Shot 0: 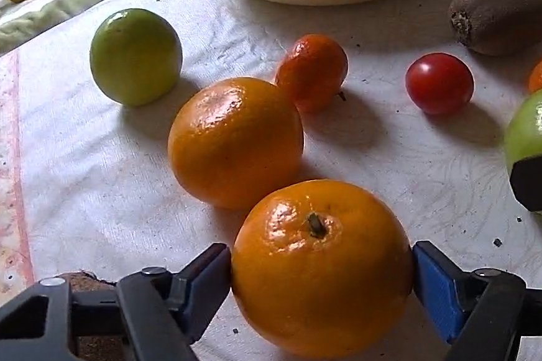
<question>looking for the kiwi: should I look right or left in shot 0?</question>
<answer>Right.</answer>
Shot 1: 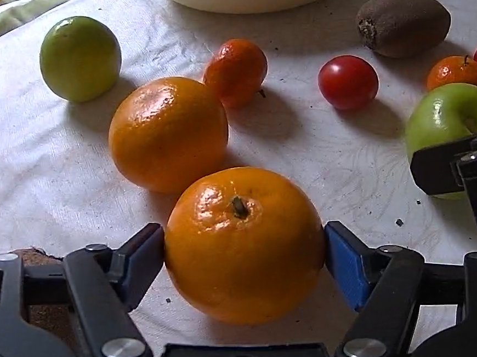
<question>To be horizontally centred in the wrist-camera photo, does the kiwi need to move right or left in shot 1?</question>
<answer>Left.</answer>
